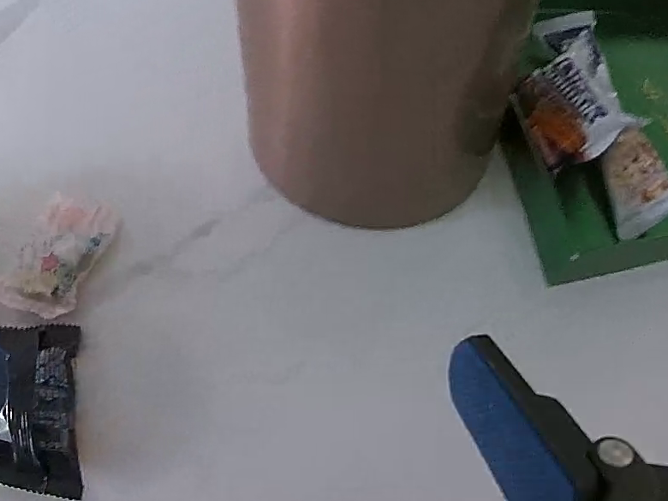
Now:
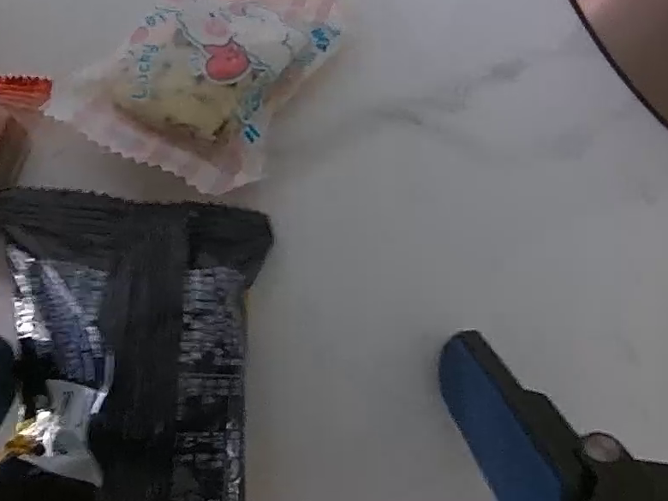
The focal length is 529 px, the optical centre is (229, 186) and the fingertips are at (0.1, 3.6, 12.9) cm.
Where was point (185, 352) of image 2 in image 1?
[36, 381]
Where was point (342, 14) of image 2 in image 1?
[113, 223]
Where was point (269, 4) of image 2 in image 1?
[75, 228]
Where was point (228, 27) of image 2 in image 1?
[51, 247]
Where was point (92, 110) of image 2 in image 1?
[4, 292]
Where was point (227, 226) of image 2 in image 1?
[59, 332]
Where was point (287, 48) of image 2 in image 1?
[77, 250]
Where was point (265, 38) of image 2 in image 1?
[66, 248]
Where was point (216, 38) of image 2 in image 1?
[45, 253]
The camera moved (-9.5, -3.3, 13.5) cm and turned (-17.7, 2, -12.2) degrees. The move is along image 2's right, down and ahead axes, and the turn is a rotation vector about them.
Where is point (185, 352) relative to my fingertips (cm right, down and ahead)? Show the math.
In image 1: (36, 381)
Lens distortion: too large to triangulate
Depth ≈ 9.3 cm
Right of the camera = (x − centre x) × depth / focal length = (185 − 229) × 9.3 / 529 = -0.8 cm
Down from the camera = (y − centre y) × depth / focal length = (352 − 186) × 9.3 / 529 = 2.9 cm
Offset = (right, down, depth) − fingertips = (-0.8, 2.9, 9.3) − (0.1, 3.6, 12.9) = (-0.9, -0.7, -3.6) cm
If I closed now, would that point be between the fingertips? maybe
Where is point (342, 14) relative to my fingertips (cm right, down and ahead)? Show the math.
In image 1: (113, 223)
Lens distortion: small
Corrected for the turn = (113, 223) rotated by (17.7, -2, 12.2) degrees = (102, 29)
Disparity in x = 102 − 342 = -240 px
Pixels from centre = 102 − 229 = -127 px
Depth = (focal length × move right − pixels from centre × move ahead) / disparity = (529 × (-9.5) − (-127) × 13.5) / (-240) = (-5025.5 − (-1714.5)) / (-240) = -3311 / (-240) = 13.8 cm
Right of the camera ≈ 3.1 cm
Down from the camera ≈ -4.7 cm
Offset = (right, down, depth) − fingertips = (3.1, -4.7, 13.8) − (0.1, 3.6, 12.9) = (3.0, -8.3, 0.9) cm
If I closed now, would that point be between the fingertips? no
